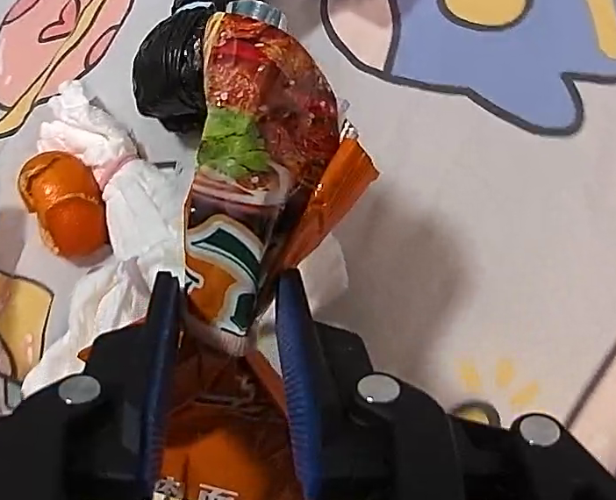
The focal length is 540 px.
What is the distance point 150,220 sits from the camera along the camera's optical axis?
0.237 meters

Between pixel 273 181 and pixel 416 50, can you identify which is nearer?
pixel 273 181

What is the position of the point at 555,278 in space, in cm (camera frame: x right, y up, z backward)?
(9.0, -1.3, -18.1)

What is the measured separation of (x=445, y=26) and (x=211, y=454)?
195 mm

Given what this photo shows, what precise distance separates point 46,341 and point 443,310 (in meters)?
0.198

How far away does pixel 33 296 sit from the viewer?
27.1 centimetres

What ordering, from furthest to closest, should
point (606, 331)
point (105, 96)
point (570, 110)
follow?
point (105, 96) → point (570, 110) → point (606, 331)

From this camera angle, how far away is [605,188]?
180 mm

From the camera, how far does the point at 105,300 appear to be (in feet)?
0.678

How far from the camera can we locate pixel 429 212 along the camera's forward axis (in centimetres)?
20.5

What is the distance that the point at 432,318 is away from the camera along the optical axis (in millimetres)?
196

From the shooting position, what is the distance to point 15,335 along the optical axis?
270mm

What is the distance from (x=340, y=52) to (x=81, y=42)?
0.187 m

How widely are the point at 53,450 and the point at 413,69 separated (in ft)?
0.672

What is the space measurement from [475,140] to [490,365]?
8.6 cm

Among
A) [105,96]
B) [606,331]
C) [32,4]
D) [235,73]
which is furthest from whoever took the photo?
[32,4]

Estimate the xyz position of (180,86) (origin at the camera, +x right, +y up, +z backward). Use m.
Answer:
(-0.055, 0.070, -0.220)

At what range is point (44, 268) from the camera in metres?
0.272

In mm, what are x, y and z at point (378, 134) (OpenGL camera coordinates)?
(30, 47, -221)

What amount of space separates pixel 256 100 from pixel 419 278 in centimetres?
11.2

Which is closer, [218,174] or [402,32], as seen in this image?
[218,174]

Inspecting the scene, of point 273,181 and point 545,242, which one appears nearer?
point 273,181

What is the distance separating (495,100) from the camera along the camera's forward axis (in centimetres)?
20.4
